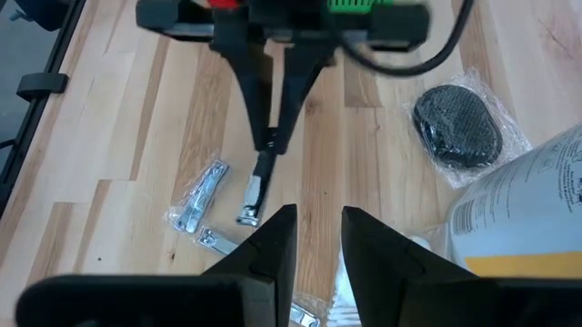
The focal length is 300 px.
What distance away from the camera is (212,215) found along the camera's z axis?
0.965 feet

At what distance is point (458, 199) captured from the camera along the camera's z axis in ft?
0.872

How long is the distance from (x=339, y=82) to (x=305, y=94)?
5.87 inches

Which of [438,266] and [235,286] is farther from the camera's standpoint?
[438,266]

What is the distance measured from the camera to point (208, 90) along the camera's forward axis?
0.347 meters

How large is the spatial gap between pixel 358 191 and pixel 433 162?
0.264ft

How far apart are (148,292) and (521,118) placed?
0.372 m

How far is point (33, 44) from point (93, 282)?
515 mm

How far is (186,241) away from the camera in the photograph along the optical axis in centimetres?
28.7

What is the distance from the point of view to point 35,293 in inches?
1.39

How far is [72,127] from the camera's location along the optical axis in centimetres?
34.4

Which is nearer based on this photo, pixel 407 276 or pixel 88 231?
pixel 407 276

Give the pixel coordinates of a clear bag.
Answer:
[456, 125]

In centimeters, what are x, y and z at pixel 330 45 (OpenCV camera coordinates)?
(2.2, -7.0, 17.2)

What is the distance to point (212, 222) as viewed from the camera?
0.292m

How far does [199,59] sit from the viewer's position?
363mm

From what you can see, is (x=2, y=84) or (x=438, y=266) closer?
(x=438, y=266)

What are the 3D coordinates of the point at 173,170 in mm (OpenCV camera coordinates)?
(-127, 6, 315)
